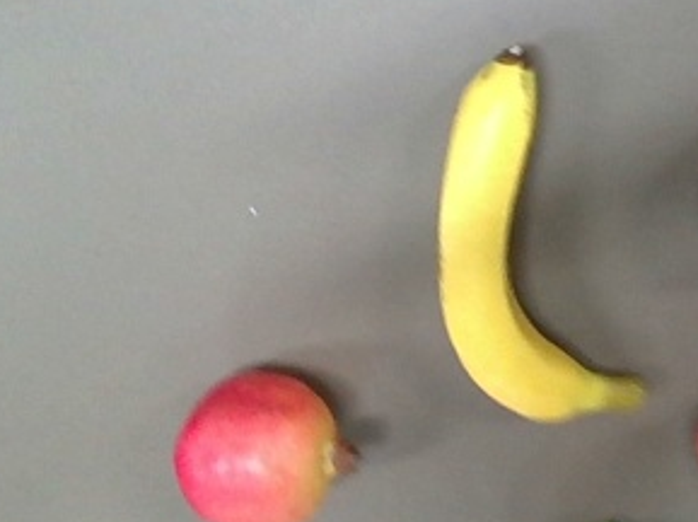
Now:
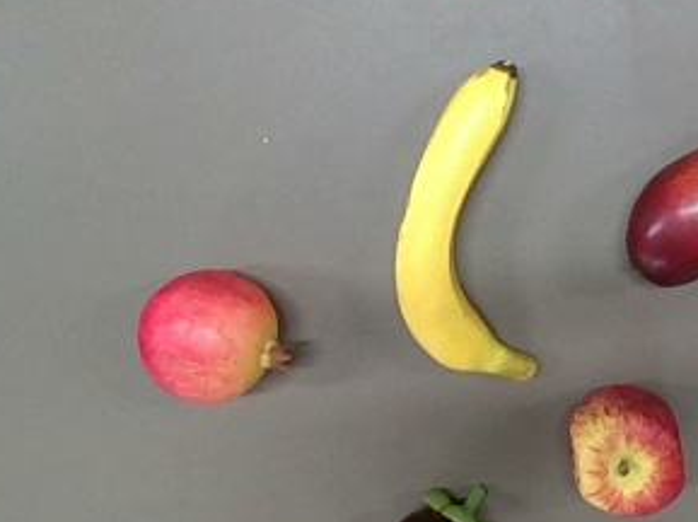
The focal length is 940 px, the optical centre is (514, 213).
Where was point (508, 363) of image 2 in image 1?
[609, 394]
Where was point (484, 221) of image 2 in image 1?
[537, 234]
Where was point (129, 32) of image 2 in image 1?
[51, 127]
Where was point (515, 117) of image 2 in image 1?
[543, 111]
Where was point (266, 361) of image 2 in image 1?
[331, 468]
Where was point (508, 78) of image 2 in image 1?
[521, 71]
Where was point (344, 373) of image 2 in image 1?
[422, 440]
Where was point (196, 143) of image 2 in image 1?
[174, 234]
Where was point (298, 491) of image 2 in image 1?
out of view
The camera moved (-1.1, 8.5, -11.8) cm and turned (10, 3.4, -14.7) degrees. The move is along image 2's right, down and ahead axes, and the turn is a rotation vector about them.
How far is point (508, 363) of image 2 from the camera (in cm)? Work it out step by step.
In image 1: (609, 394)
Lens distortion: small
With the camera's turn undone = (609, 394) rotated by (-10, -3.4, 14.7) degrees = (484, 582)
Parallax in y = 582 - 363 = 219 px
Pixels from centre = 582 - 213 = 369 px
Depth = (focal length × move down - pixels from centre × move ahead) / parallax = (940 × 8.5 - 369 × (-11.8)) / 219 = (7990 - (-4354.2)) / 219 = 12344.2 / 219 = 56.4 cm
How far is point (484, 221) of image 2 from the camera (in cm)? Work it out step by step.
In image 1: (537, 234)
Lens distortion: small
With the camera's turn undone = (537, 234) rotated by (-10, -3.4, 14.7) degrees = (454, 397)
Parallax in y = 397 - 221 = 176 px
Pixels from centre = 397 - 213 = 184 px
Depth = (focal length × move down - pixels from centre × move ahead) / parallax = (940 × 8.5 - 184 × (-11.8)) / 176 = (7990 - (-2171.2)) / 176 = 10161.2 / 176 = 57.7 cm
